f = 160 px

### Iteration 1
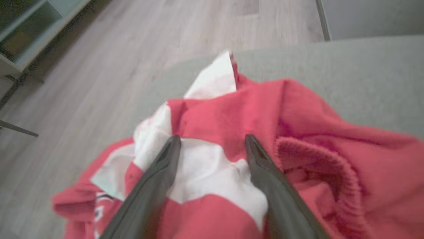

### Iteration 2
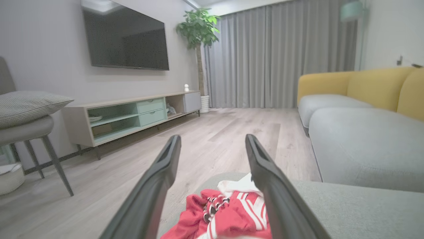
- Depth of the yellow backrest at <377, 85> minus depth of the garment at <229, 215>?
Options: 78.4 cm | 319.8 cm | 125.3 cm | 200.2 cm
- 125.3 cm
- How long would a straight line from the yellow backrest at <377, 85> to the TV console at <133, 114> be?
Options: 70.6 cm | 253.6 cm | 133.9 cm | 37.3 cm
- 253.6 cm
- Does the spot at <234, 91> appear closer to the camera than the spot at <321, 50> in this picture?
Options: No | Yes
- No
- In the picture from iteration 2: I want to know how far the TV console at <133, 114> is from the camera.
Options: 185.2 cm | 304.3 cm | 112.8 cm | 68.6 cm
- 185.2 cm
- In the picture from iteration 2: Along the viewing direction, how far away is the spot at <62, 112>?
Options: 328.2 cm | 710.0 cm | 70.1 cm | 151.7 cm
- 151.7 cm
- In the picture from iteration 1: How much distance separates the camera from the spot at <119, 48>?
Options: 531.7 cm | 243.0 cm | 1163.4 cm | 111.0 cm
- 111.0 cm
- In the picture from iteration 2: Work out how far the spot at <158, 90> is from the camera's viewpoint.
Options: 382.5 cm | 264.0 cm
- 264.0 cm
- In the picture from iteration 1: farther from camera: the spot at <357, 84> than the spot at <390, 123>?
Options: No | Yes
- Yes
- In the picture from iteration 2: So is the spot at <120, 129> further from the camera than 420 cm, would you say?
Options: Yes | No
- No
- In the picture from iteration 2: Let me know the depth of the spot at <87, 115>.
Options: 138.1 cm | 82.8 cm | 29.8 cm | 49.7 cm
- 138.1 cm
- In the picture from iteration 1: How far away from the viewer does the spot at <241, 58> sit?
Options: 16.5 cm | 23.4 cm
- 23.4 cm
